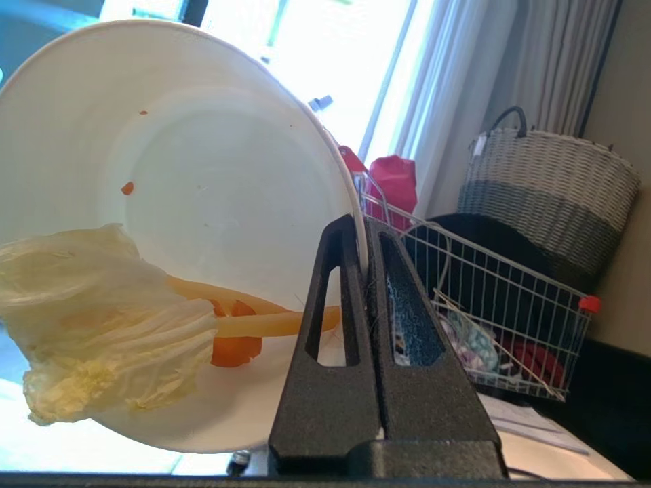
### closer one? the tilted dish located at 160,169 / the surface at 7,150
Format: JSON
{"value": "surface at 7,150"}

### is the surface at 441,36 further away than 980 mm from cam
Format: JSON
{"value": true}

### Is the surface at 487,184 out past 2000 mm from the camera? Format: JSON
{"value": false}

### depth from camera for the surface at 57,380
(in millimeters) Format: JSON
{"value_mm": 142}

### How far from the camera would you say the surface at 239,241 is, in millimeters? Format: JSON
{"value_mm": 174}

